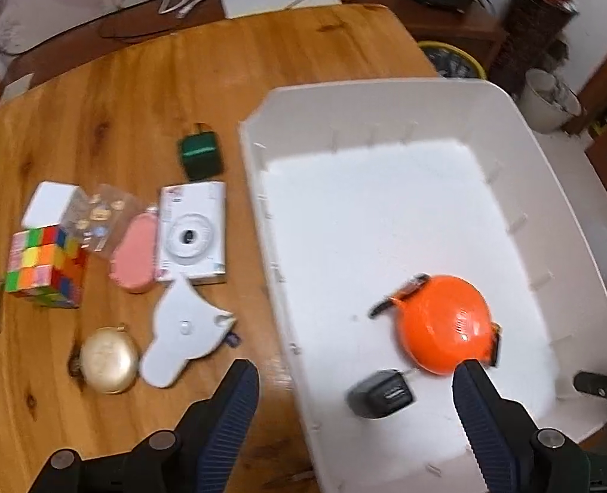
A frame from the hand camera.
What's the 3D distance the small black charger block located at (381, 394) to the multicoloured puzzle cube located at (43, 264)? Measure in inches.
10.9
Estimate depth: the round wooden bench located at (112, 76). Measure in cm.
41.1
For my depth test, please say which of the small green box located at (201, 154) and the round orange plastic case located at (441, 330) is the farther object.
small green box
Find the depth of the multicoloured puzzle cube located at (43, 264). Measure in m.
0.247
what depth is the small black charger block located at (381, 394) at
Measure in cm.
21.5
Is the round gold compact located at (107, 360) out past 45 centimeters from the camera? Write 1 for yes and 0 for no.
0
